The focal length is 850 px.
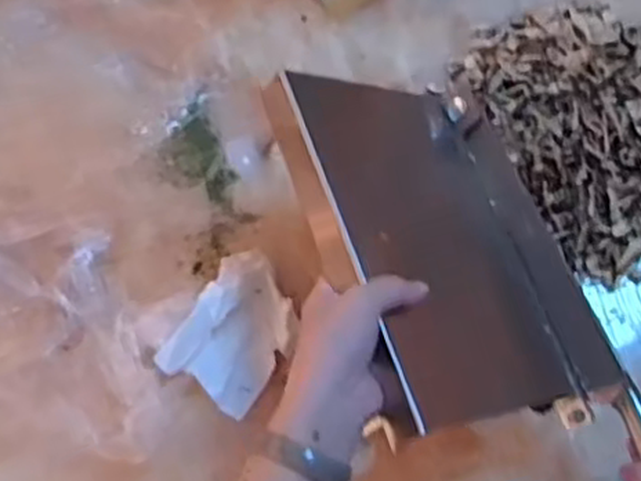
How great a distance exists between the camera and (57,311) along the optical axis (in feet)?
2.399

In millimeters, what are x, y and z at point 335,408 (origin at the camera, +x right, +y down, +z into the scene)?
(9, 92, 469)

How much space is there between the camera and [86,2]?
82.2 cm

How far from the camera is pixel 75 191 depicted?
767 millimetres

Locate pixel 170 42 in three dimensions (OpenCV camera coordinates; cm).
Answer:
(-14.0, -18.7, 80.7)

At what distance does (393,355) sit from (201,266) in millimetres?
285

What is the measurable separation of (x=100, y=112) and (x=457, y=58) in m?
0.336

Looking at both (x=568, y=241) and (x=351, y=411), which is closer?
(x=351, y=411)

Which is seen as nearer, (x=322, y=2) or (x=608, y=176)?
(x=608, y=176)

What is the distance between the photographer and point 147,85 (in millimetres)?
798

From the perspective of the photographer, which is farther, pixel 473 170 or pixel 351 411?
pixel 473 170

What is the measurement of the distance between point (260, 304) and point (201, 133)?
17.2cm

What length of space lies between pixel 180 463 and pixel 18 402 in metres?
0.150

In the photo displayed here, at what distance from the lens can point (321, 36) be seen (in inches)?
31.68

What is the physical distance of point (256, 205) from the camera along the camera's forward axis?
75.8 cm

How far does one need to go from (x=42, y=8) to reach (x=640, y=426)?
0.646 meters

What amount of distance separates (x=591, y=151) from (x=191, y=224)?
13.97 inches

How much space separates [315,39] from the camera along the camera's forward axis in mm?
804

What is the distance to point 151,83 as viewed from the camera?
2.620 ft

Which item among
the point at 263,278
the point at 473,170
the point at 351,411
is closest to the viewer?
the point at 351,411

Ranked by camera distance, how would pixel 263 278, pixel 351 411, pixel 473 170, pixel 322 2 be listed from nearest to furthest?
1. pixel 351 411
2. pixel 473 170
3. pixel 263 278
4. pixel 322 2

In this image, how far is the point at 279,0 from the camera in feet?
2.679

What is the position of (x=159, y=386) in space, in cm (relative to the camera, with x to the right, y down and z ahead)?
(-12.4, 11.3, 67.6)
